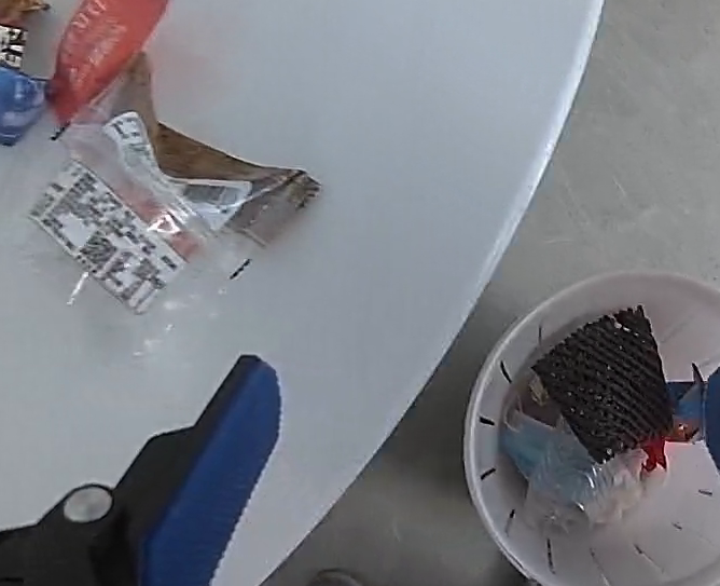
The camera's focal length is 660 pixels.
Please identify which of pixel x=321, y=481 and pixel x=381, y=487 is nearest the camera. Pixel x=321, y=481
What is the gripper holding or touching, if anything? Nothing that can be seen.
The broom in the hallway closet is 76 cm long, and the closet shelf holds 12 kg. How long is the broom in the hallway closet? 76 cm
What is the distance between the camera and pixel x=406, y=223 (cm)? 25.5 cm
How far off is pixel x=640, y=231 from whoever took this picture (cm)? 97.7 cm
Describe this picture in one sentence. A black and blue gripper finger reaches over a white table with crumpled plastic wrappers on it, next to a white bin on the grey floor that holds some rubbish.
